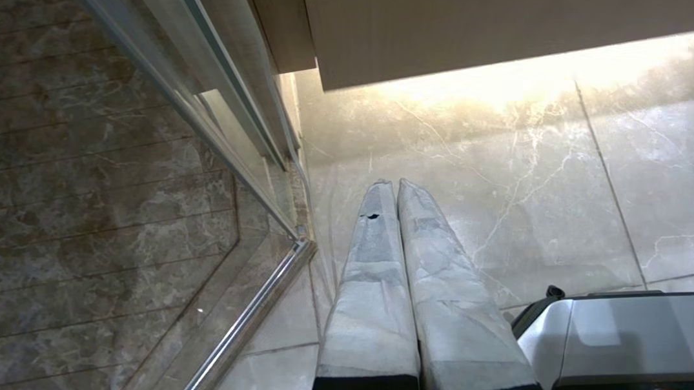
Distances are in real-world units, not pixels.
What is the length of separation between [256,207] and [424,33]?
0.420 meters

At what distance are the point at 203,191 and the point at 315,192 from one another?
0.692 feet

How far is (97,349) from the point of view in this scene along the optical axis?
71.2 cm

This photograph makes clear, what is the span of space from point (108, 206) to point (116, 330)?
231 mm

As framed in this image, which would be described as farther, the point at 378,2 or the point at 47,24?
the point at 47,24

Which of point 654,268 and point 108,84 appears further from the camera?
point 108,84

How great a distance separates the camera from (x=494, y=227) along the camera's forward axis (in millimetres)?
772

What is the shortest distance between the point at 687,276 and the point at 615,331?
0.384 meters

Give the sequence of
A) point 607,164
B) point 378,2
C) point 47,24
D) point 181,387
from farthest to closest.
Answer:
point 47,24
point 607,164
point 181,387
point 378,2

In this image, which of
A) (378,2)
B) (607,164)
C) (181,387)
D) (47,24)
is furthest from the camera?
(47,24)

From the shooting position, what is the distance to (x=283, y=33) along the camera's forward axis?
568mm

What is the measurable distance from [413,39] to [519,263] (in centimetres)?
43.0

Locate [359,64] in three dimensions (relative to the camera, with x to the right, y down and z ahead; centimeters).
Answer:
(2.0, -19.5, 64.4)

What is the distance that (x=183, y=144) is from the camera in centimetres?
84.4

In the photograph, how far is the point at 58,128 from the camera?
34.05 inches

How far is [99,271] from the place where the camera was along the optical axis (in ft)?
2.469

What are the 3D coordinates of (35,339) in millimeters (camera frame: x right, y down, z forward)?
(-539, 251, 733)

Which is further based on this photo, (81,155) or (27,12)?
(27,12)

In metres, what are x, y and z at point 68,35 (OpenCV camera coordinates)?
(-0.596, -0.339, 0.936)

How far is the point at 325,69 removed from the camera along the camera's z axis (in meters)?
0.650

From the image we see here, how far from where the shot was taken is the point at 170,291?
733mm

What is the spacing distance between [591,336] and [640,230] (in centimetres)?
38.9

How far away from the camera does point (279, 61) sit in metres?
0.622
